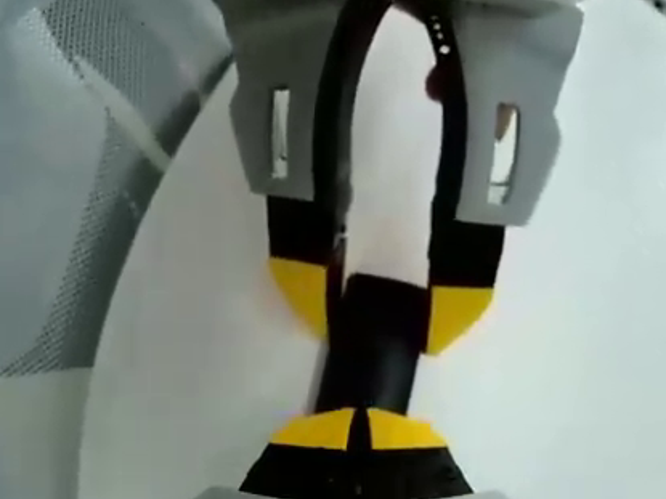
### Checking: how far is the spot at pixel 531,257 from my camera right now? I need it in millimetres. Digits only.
155

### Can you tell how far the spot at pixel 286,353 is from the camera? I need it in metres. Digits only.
0.147

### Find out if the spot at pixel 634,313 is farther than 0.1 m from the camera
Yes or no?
yes

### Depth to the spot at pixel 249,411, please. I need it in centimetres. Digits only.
13.9

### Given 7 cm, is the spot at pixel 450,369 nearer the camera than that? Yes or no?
no

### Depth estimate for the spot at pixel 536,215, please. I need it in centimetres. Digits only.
16.2

